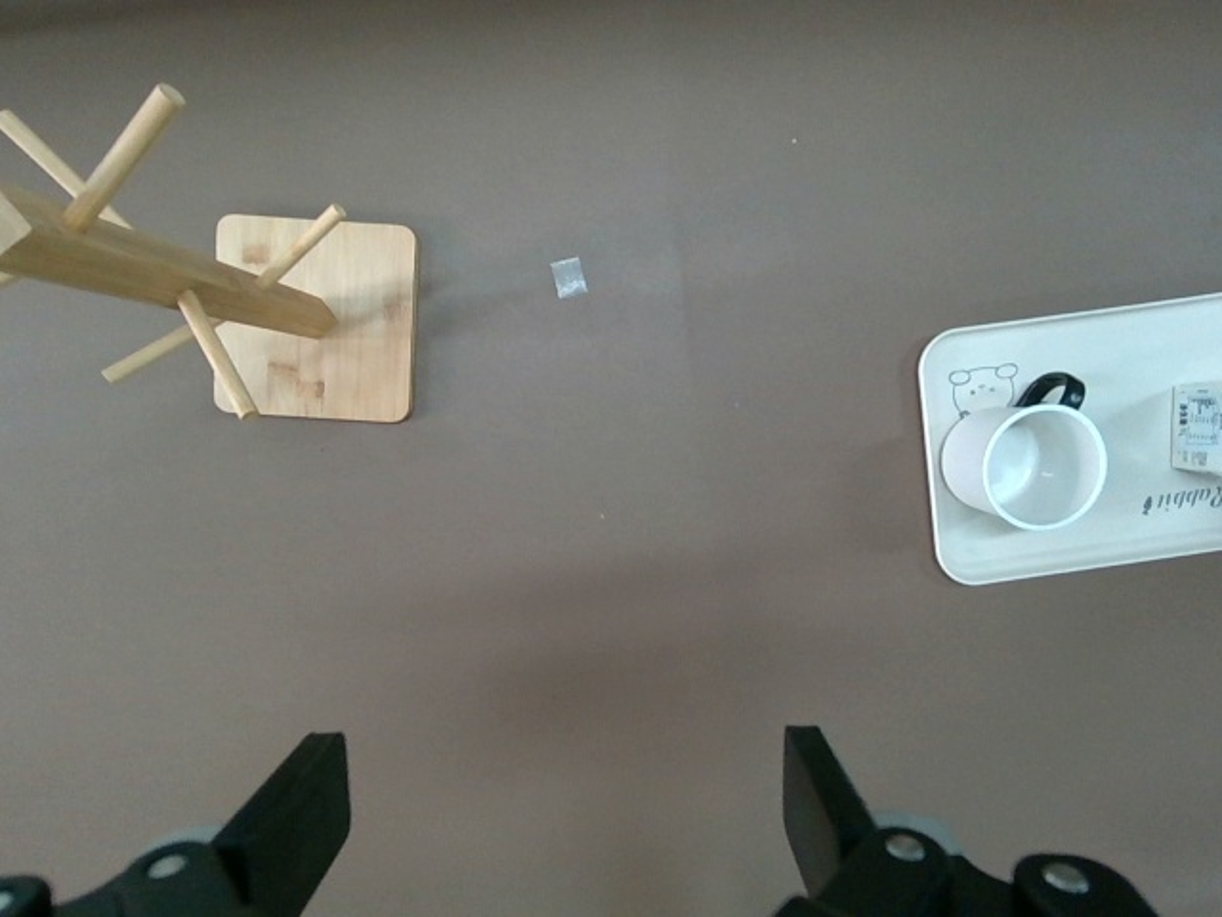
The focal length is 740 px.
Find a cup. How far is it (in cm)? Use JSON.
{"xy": [1024, 463], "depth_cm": 63.2}
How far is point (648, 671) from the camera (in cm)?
64.1
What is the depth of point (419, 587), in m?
0.631
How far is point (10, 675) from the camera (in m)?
0.631
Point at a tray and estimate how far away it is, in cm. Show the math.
Pixel: (1156, 511)
Edge pixels: (1064, 316), (1097, 566)
Size in the image = √((1097 - 1064)² + (566 - 316)²) = 252 px
Physical size ≈ 21.9 cm
Depth = focal length × physical size / size in the image = 740 × 21.9 / 252 = 64.3 cm
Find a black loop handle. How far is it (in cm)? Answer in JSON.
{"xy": [1054, 381], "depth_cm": 59.6}
